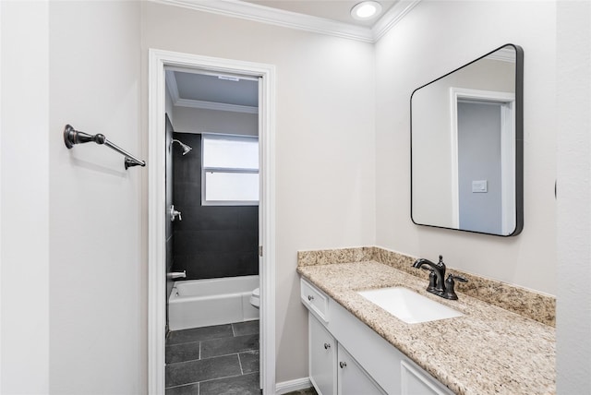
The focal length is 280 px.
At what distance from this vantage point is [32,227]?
58 cm

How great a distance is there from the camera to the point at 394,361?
93cm

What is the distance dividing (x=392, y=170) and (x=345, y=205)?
399 mm

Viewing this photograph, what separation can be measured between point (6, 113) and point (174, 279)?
9.98 ft

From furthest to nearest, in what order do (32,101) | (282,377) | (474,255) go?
1. (282,377)
2. (474,255)
3. (32,101)

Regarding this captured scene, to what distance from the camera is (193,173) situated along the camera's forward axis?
11.3ft

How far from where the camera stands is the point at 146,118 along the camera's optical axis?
1594mm

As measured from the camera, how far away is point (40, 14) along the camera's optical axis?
60 cm

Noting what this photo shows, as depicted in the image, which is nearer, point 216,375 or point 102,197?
point 102,197

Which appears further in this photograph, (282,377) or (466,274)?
(282,377)

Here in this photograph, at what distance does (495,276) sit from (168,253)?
272cm

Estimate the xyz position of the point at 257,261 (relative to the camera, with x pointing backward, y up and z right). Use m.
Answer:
(-3.62, -0.84, -0.50)

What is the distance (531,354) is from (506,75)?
3.37 ft

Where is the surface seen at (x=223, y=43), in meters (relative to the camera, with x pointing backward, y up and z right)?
(-1.72, 0.96, -0.45)

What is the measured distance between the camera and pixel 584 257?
1.19 ft

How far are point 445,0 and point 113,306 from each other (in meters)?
2.12

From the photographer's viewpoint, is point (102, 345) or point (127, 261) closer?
point (102, 345)

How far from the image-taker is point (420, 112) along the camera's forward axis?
160cm

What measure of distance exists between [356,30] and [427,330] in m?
1.94

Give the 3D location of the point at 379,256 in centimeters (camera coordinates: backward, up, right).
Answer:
(-196, -42, 60)

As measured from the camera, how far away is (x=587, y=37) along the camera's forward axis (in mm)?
356

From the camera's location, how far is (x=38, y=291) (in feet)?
1.95

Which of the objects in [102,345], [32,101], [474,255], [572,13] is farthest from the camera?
[474,255]
